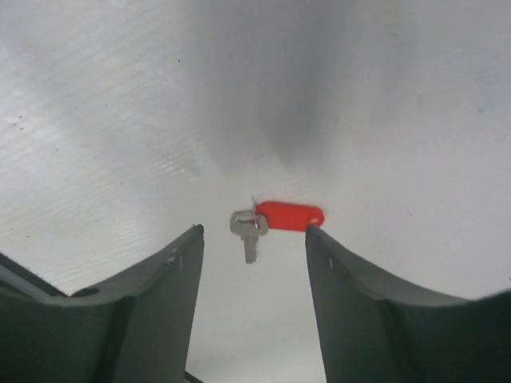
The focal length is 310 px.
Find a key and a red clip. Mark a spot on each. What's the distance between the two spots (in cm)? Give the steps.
Key: at (243, 227), depth ≈ 20.5 cm
Red clip: at (283, 215), depth ≈ 19.8 cm
Gap across the image ≈ 2.6 cm
Depth gap = 20.5 - 19.8 = 0.7 cm
Straight-line distance = √(gap across the image² + depth gap²) = √(2.6² + 0.7²) = 2.7 cm
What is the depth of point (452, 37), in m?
0.139
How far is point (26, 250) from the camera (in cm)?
20.3
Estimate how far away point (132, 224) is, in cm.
19.5
